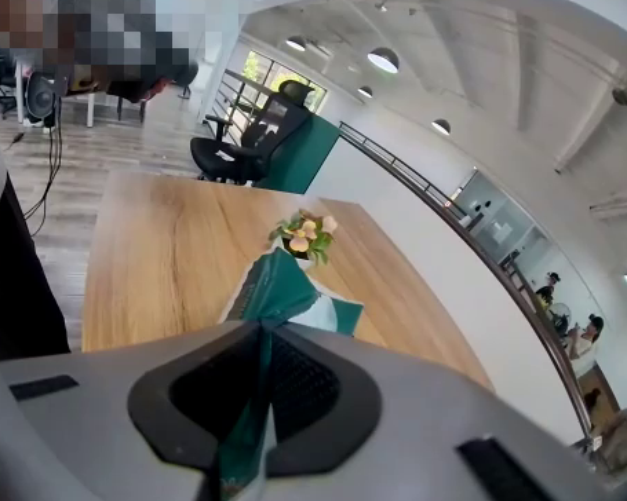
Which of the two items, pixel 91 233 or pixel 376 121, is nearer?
pixel 91 233

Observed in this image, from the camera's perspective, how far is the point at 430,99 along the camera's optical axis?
461.1 cm

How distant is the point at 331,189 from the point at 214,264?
957 millimetres

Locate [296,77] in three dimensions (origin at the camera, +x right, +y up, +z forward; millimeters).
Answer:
(-246, 4787, 4639)

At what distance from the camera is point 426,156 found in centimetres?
547.3

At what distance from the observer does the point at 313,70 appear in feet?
15.051

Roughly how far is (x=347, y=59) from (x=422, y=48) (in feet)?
7.268

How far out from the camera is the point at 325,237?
397 millimetres

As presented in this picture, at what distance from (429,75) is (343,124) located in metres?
3.369

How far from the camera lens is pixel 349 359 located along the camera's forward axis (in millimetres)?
73

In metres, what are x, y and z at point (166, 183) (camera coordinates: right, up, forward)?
(-0.353, 0.156, 0.402)

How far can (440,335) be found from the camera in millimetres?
652

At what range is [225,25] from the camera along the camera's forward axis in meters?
1.764

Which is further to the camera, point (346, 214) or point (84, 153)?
point (84, 153)

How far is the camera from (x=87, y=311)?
17.7 centimetres

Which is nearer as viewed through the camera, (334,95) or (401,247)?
(401,247)

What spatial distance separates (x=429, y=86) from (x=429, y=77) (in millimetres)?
387
